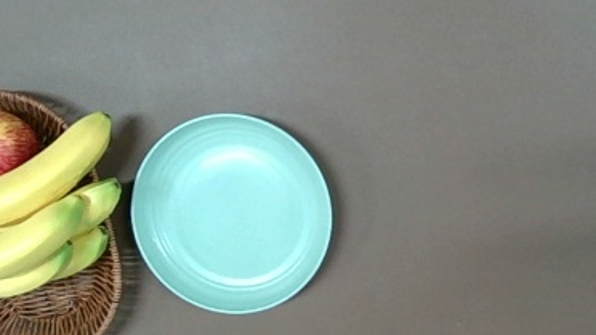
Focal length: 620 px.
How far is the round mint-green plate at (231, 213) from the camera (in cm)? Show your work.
Physical span ≈ 19.9 cm
Edge pixels: (130, 213), (332, 213)
Apparent span = 332 − 130 = 202 px
Depth = focal length × physical span / apparent span = 620 × 19.9 / 202 = 61.1 cm
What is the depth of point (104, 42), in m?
0.604
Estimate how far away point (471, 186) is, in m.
0.613
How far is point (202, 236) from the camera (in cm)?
63.0
